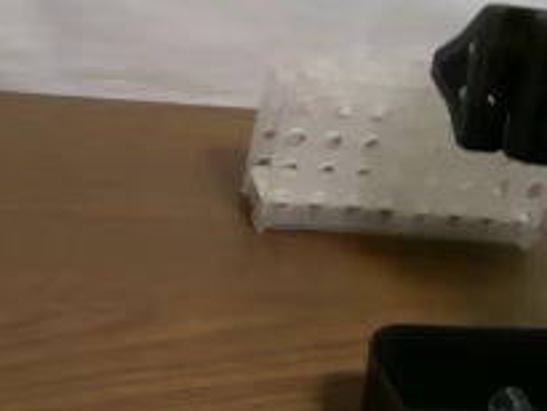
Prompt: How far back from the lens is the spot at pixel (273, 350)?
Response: Close to 42.0 cm.

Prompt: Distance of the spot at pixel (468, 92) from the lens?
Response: Looks like 41.4 cm.

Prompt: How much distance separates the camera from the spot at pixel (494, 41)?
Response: Approximately 39.5 cm.

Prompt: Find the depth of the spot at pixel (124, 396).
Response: Roughly 37.0 cm from the viewpoint.

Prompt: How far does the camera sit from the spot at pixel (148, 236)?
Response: About 48.6 cm.

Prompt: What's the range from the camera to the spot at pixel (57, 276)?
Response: Maybe 43.3 cm.

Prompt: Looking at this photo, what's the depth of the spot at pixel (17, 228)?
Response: 46.3 cm, roughly.

